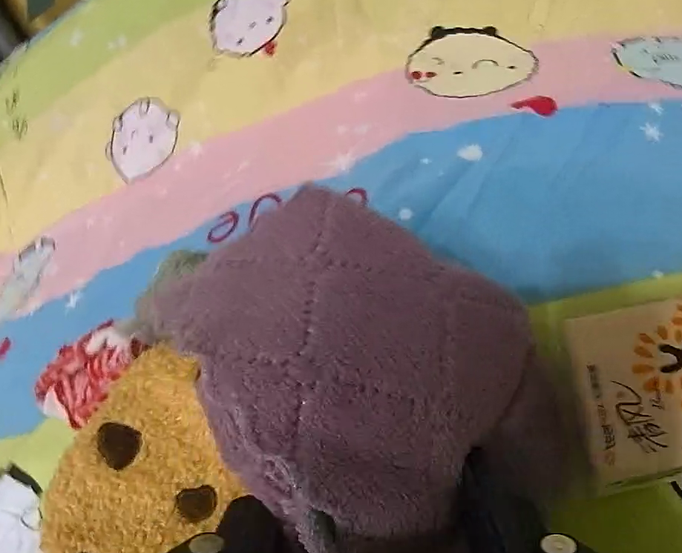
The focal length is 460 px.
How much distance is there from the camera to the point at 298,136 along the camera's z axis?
305mm

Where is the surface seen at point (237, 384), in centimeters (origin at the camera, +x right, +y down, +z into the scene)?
(-2.2, 2.2, 9.4)

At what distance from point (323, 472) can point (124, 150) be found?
39.0 cm

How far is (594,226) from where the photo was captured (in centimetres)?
16.7

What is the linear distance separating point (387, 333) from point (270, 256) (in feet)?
0.121

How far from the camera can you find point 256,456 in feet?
0.284

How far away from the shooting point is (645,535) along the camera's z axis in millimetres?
92

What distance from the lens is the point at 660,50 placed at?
0.779ft

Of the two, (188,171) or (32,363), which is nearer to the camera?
(32,363)

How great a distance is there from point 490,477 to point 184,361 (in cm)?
9.2

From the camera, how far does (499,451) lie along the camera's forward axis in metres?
0.096

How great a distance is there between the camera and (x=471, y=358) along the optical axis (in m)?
0.105

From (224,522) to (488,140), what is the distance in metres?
0.209

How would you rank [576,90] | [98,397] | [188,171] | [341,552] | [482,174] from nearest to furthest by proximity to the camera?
[341,552] < [98,397] < [482,174] < [576,90] < [188,171]

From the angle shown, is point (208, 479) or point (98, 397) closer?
point (208, 479)

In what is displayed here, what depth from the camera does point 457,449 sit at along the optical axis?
92 mm

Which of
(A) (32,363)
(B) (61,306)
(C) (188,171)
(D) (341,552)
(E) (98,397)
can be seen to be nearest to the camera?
(D) (341,552)

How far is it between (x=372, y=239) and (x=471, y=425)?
55 mm

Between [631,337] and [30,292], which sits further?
[30,292]

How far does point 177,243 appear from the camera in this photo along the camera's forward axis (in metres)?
0.278

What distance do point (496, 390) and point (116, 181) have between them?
39.8 cm

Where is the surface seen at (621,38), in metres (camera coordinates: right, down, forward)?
(0.199, -0.187, 0.262)

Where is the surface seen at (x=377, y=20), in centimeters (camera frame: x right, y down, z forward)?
(2.4, -20.4, 32.2)
